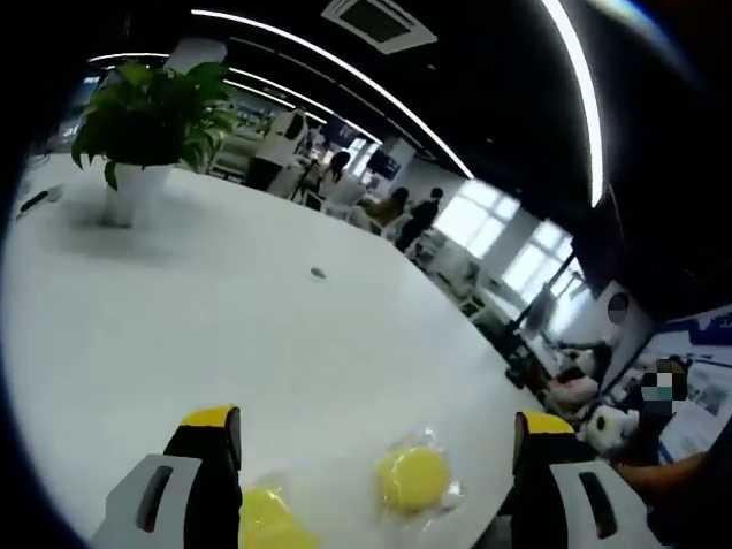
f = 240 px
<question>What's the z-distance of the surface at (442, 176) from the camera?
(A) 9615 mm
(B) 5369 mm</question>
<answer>B</answer>
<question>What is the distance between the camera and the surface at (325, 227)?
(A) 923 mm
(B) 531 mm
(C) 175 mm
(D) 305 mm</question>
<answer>A</answer>
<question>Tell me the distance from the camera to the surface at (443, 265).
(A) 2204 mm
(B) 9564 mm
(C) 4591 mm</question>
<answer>C</answer>
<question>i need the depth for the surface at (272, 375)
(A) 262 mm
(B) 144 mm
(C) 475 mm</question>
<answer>A</answer>
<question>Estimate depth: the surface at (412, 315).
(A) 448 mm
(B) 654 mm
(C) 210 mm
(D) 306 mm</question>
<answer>B</answer>
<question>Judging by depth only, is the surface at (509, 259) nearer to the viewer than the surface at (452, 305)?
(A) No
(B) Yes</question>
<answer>A</answer>
